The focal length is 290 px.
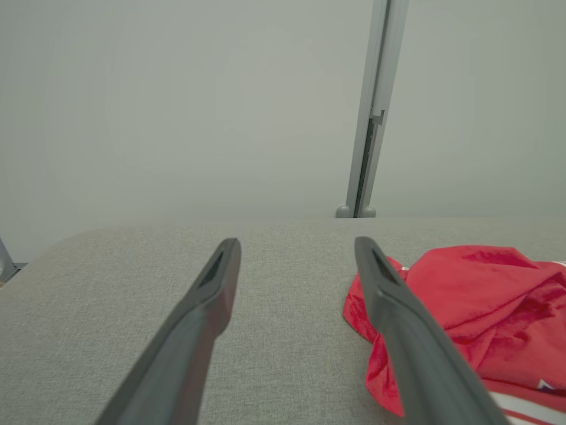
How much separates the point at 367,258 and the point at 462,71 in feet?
2.580

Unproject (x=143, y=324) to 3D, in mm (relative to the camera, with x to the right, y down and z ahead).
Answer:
(-131, 106, 276)

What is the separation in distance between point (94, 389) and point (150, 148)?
608mm

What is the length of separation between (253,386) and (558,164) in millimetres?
1043

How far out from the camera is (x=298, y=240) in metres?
0.418

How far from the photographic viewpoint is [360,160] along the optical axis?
0.773 metres

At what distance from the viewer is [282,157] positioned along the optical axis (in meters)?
0.755

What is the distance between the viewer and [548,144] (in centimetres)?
75.1

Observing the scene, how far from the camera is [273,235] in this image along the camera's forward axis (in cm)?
42.9

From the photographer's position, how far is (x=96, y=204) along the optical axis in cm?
78.2

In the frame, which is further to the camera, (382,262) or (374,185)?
(374,185)

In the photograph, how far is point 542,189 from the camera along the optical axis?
32.04 inches

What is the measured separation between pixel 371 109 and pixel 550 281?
580mm

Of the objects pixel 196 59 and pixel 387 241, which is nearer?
pixel 387 241

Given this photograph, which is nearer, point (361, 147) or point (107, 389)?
point (107, 389)

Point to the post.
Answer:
(378, 88)

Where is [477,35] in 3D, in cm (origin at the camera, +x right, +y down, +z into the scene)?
(44.5, -40.6, 63.0)

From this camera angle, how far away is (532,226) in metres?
0.474
